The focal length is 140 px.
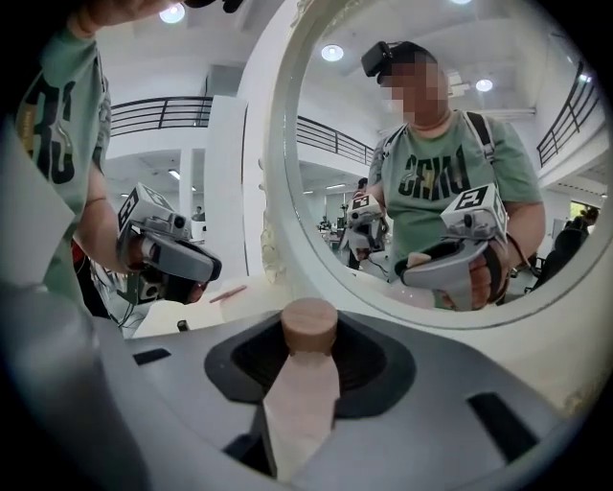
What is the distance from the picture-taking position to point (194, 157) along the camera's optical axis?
2.362 meters

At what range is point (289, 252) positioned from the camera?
224 millimetres

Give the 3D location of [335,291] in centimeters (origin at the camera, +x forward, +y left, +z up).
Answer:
(16.7, -3.3, -5.7)

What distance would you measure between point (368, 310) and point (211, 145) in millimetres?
1162

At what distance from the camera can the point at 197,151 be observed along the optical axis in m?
2.236

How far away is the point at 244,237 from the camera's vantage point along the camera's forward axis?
978 millimetres

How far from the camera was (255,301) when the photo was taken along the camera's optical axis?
0.299 meters

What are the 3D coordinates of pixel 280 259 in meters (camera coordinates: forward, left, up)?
(0.289, 0.057, -0.032)

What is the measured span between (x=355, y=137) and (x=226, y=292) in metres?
4.972

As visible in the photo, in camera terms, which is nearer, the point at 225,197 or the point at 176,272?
the point at 176,272

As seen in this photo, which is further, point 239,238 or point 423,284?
point 239,238

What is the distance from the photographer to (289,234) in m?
0.232

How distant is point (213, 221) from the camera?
84.8cm

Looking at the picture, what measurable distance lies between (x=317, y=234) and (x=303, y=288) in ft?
0.302

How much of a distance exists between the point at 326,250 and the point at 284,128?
26.9 centimetres

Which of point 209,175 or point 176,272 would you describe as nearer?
point 176,272

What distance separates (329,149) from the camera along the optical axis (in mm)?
3466

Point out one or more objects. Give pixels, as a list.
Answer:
- round tan cap (308,331)
